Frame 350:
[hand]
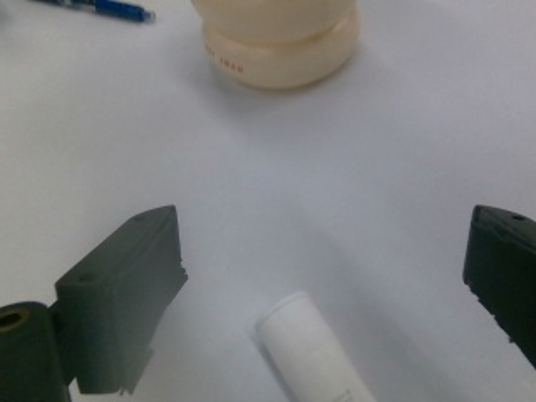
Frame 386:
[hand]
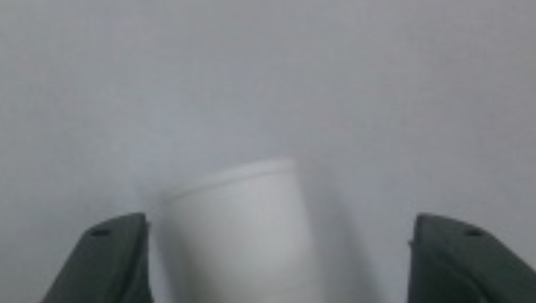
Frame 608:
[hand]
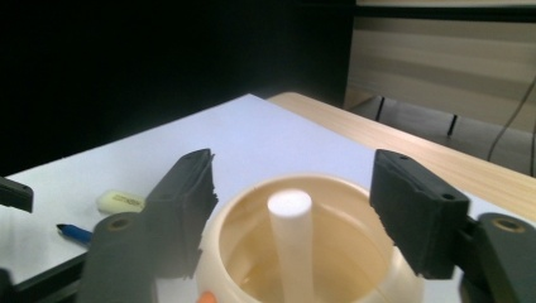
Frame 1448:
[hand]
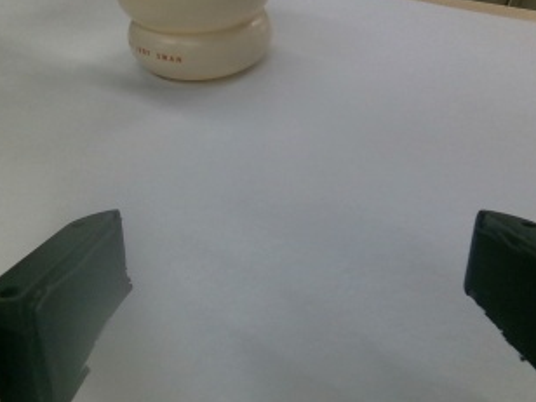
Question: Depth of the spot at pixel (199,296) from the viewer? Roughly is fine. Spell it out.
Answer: One hundred forty millimetres.

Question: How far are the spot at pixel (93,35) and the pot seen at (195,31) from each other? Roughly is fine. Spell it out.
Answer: One hundred forty-five millimetres.

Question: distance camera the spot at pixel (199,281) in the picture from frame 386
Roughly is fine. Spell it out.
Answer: Ninety-six millimetres.

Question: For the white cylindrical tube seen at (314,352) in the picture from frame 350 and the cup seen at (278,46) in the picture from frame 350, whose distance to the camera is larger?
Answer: The cup.

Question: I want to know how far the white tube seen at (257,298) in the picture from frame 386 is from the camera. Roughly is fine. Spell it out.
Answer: Ninety-three millimetres.

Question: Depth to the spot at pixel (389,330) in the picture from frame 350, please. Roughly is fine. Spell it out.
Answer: One hundred forty-five millimetres.

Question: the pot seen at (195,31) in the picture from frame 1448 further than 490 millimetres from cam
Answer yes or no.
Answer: No.

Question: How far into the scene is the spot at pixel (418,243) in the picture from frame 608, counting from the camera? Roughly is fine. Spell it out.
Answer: Seventy-three millimetres.

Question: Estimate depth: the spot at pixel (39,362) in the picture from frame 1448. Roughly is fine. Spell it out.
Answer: Fifty-eight millimetres.

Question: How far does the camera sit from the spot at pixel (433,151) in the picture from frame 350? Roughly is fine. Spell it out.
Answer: One hundred ninety millimetres.

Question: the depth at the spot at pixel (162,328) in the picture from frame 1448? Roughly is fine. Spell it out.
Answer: One hundred thirty-two millimetres.

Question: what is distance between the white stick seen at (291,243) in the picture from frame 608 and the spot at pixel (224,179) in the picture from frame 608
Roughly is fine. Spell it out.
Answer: One hundred eighty-four millimetres.

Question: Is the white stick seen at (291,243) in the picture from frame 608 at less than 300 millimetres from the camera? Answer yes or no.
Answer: Yes.

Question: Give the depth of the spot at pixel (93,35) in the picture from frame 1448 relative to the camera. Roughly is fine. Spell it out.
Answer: Three hundred nineteen millimetres.

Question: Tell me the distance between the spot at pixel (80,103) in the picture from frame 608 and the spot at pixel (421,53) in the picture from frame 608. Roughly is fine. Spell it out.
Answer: One thousand three hundred seventy-seven millimetres.

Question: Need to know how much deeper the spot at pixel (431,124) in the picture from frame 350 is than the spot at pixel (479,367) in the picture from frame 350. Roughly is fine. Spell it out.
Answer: Sixty-seven millimetres.

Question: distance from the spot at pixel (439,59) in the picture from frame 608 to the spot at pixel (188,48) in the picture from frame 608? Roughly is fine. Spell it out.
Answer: One thousand one hundred fourteen millimetres.

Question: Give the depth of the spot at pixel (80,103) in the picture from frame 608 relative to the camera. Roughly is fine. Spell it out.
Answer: Six hundred forty-eight millimetres.

